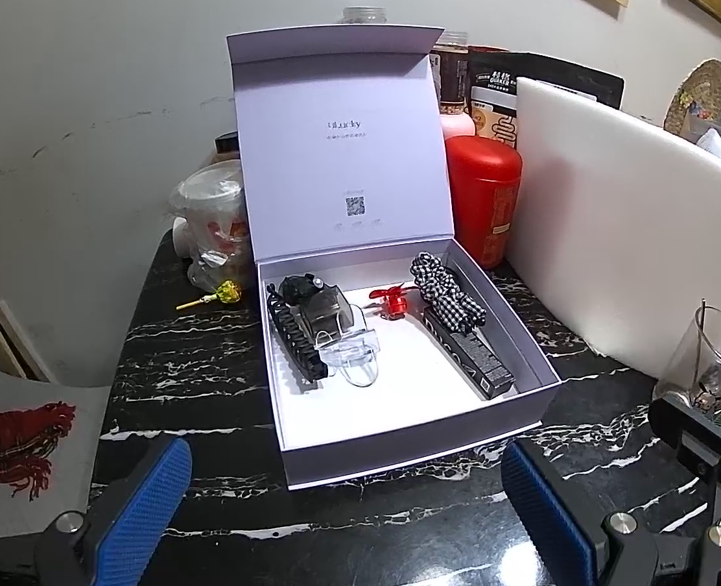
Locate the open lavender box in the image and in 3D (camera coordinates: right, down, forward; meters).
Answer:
[412,444], at (0.039, 0.109, 0.274)

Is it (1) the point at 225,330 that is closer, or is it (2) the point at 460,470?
(2) the point at 460,470

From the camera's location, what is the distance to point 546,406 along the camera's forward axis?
0.300 metres

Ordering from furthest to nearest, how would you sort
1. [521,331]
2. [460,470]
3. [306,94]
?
[306,94] > [521,331] > [460,470]

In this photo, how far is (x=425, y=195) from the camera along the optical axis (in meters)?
0.431

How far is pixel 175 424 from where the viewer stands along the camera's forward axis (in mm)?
313

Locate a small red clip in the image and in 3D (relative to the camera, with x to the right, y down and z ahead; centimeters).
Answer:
(391, 302), at (3.3, 0.9, 41.5)

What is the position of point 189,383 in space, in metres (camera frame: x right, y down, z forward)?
(-0.164, 0.086, 0.351)

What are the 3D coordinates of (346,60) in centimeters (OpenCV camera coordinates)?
(-1.3, -25.9, 38.9)

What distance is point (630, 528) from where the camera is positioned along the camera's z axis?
61 mm

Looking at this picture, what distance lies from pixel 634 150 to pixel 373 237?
284 mm

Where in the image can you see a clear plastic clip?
(354, 354)

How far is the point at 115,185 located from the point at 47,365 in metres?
0.513

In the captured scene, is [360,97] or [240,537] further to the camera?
[360,97]

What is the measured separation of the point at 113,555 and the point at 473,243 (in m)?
0.464

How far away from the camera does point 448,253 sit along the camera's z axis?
455 mm

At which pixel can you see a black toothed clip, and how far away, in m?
(293,333), 0.361 m

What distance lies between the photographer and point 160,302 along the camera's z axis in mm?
447

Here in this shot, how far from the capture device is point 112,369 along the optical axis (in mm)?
757

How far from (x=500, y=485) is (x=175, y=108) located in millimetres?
614

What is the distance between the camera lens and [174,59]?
0.454 m

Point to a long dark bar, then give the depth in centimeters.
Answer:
[465,341], 36.8 centimeters
